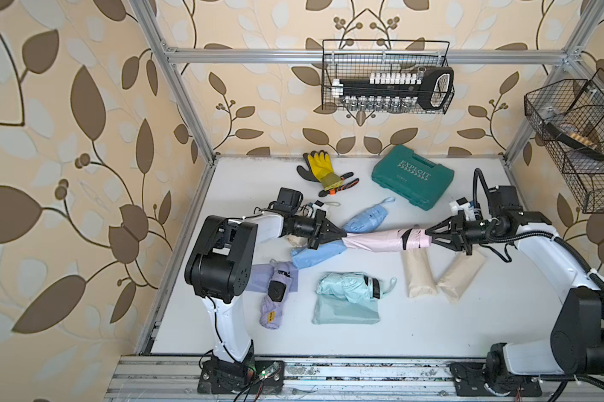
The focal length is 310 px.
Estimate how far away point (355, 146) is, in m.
1.232
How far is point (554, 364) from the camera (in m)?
0.504
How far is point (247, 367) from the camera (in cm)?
66.2
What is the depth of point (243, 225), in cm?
55.5
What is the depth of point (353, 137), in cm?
120.2
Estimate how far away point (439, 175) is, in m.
1.111
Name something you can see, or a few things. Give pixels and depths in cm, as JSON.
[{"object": "tool in right basket", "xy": [573, 140], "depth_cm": 75.2}, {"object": "orange black pliers", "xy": [323, 192], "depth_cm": 110.6}, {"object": "yellow black work glove", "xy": [318, 168], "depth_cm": 115.9}, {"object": "black socket set holder", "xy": [430, 88], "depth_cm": 85.3}, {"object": "green plastic tool case", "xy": [399, 170], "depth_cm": 112.5}]
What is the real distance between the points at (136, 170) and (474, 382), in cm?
101.0
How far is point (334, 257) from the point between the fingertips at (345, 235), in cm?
10.3
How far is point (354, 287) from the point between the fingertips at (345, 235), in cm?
14.4
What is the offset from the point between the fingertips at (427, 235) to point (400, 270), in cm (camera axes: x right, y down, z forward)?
-4.9, 12.3, 11.2
